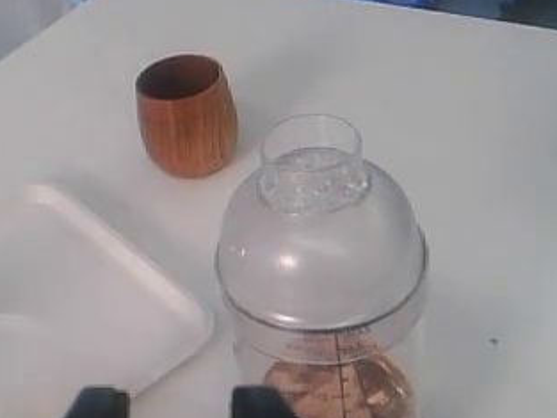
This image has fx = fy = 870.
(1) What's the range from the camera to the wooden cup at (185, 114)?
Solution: Close to 64.8 centimetres.
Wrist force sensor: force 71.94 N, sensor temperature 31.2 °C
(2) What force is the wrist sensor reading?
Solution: 71.94 N
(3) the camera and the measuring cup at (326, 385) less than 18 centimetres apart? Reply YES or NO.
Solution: NO
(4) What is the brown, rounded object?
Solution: It is a wooden cup.
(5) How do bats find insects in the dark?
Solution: Many bats use echolocation, making calls and listening for the echoes.
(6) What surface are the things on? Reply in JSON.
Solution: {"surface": "white tabletop"}
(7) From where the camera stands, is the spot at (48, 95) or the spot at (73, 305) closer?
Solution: It looks like the spot at (73, 305) is nearer.
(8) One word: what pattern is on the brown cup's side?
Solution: Woodgrain
